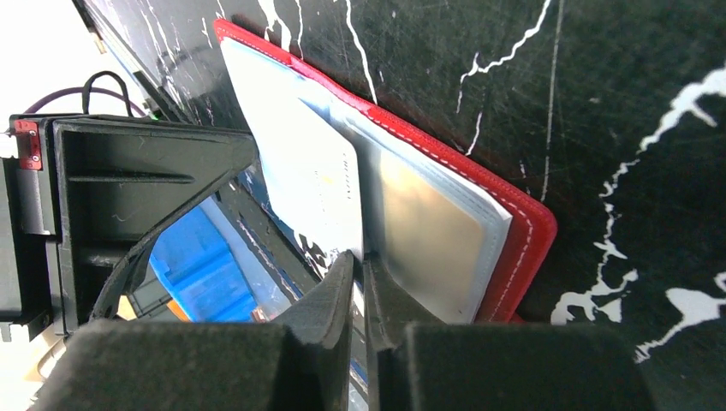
Along the camera's viewing axis, the spot at pixel (85, 269) is 7 inches out.
Between the spot at pixel (386, 318) and the spot at pixel (288, 133), the one that lies farther from the camera is the spot at pixel (288, 133).
Looking through the camera, the spot at pixel (95, 152) is about 7 inches away.
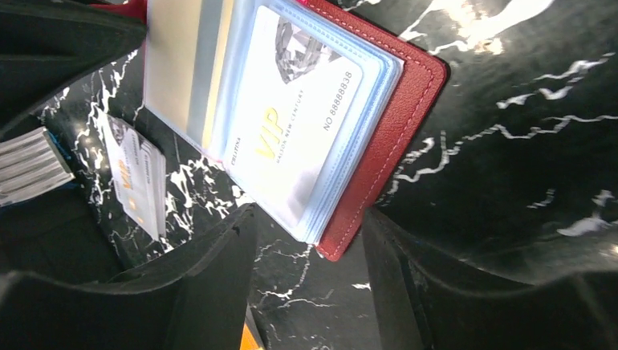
Along the camera's viewing axis, the spot at pixel (209, 339) is 3 inches out.
Between the spot at pixel (203, 324) and the spot at pixel (241, 246), the one that lies farther from the camera is the spot at pixel (241, 246).
Looking through the camera, the spot at pixel (467, 283) is about 3 inches away.
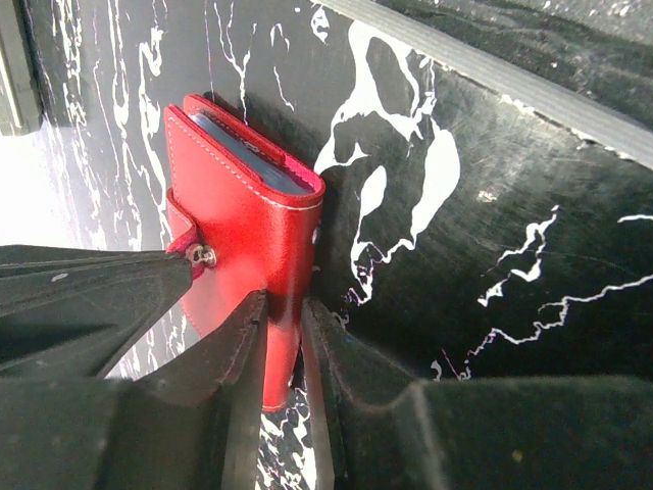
Along the camera's viewing axis, the spot at pixel (67, 49) is 11 inches out.
Between the spot at pixel (531, 161) and the spot at pixel (127, 309), the one that lies farther from the camera is the spot at pixel (127, 309).
Looking through the camera, the spot at pixel (202, 368) is about 3 inches away.
